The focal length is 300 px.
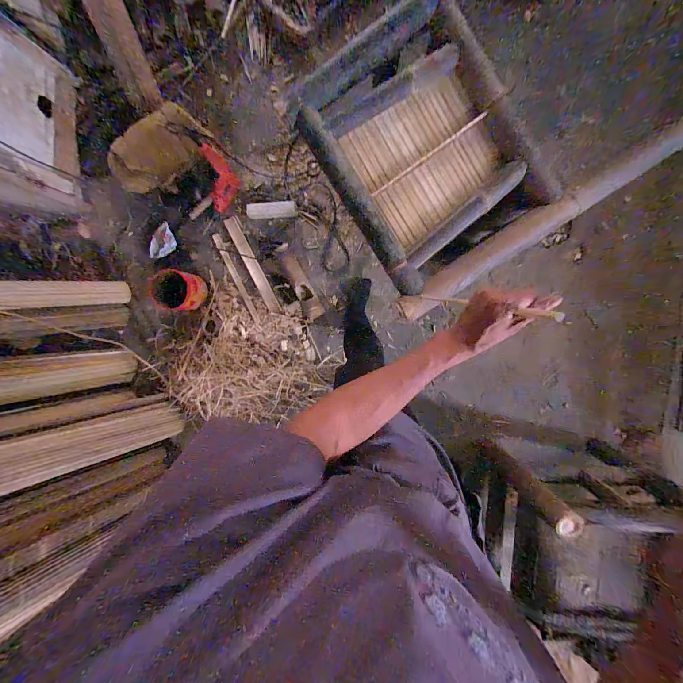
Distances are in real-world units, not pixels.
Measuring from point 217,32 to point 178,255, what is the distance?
74.0 centimetres

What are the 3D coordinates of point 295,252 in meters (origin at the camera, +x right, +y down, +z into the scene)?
(-0.181, -0.349, 1.180)

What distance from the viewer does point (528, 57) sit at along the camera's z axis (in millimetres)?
635

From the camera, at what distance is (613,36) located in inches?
22.94

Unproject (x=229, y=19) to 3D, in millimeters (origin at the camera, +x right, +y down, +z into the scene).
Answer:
(-365, -1047, 981)

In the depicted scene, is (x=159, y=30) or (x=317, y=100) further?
(x=159, y=30)

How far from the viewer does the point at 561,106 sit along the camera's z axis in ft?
2.144

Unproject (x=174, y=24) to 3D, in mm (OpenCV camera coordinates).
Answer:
(-528, -1006, 957)

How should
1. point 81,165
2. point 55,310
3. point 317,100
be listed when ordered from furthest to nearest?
point 55,310 → point 81,165 → point 317,100

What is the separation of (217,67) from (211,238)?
565mm

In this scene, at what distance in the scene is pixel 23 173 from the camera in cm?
84.1

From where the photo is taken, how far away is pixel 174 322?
1193mm

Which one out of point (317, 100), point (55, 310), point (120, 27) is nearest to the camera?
point (317, 100)

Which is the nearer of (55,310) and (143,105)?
(143,105)

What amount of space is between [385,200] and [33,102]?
3.497 ft

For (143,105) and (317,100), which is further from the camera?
(143,105)

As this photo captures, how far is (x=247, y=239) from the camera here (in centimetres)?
116.2

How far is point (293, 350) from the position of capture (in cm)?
124.2

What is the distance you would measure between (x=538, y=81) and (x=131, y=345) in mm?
1512

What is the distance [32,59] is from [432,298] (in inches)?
50.11

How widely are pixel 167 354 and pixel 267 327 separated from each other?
425mm

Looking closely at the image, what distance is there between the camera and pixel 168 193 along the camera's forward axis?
1.105m

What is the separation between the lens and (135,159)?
3.400 ft
